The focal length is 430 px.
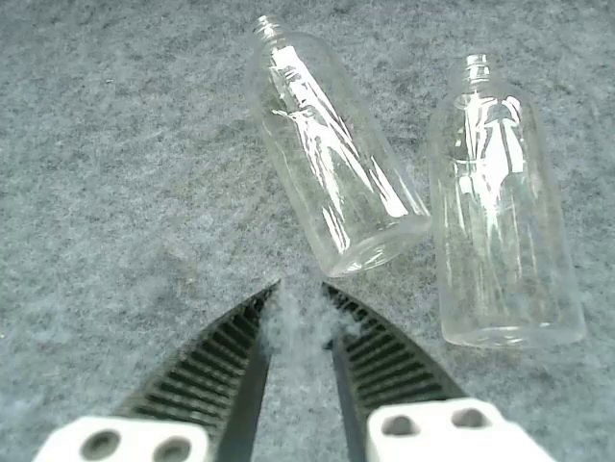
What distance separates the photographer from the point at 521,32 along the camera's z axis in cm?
21.2

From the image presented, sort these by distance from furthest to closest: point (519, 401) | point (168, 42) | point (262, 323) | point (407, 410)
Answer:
point (168, 42) > point (519, 401) > point (262, 323) > point (407, 410)

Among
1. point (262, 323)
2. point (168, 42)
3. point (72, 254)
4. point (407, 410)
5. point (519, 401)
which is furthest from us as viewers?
point (168, 42)

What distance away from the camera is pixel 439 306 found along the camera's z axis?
0.164 meters

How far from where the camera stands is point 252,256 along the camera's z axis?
0.173 meters

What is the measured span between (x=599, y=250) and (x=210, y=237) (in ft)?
0.504

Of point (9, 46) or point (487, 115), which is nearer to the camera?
point (487, 115)

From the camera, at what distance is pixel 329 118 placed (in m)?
0.157

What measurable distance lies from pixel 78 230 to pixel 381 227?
0.409ft

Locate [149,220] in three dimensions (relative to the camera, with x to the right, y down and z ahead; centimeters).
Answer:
(-6.6, -0.4, 18.0)

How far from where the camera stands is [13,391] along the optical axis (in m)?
0.157

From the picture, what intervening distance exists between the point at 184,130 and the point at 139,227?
49 mm

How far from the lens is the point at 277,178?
7.31 inches

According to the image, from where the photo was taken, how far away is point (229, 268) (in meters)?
0.172

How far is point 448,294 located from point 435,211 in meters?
0.035

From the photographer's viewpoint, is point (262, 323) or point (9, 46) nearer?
point (262, 323)

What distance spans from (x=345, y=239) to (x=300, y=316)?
0.122 ft

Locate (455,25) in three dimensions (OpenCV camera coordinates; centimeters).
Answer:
(7.3, -10.1, 21.4)

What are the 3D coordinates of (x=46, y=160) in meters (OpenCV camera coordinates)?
(-0.116, -0.031, 0.193)

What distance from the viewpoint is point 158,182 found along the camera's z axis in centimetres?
18.7

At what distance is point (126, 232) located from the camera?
17.9cm

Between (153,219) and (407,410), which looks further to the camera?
(153,219)

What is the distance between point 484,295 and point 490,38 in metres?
0.128
